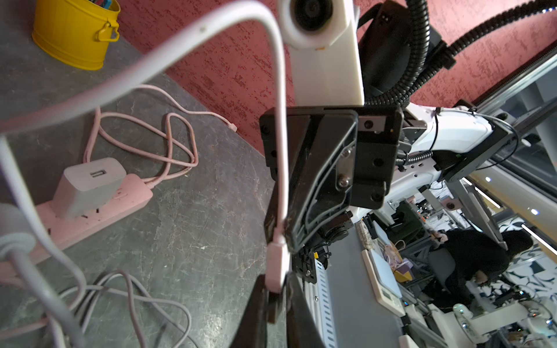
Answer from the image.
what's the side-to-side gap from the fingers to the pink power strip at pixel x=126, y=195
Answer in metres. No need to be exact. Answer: Left 0.20 m.
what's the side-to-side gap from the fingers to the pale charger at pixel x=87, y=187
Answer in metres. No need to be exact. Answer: Left 0.18 m.
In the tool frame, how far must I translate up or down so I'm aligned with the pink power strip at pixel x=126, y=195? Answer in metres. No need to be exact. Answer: Down 0.05 m.
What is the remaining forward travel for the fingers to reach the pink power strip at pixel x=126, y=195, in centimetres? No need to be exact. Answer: Approx. 16 cm.
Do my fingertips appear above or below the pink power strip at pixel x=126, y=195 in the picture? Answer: Below.
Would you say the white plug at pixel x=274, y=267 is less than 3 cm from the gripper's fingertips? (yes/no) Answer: Yes.
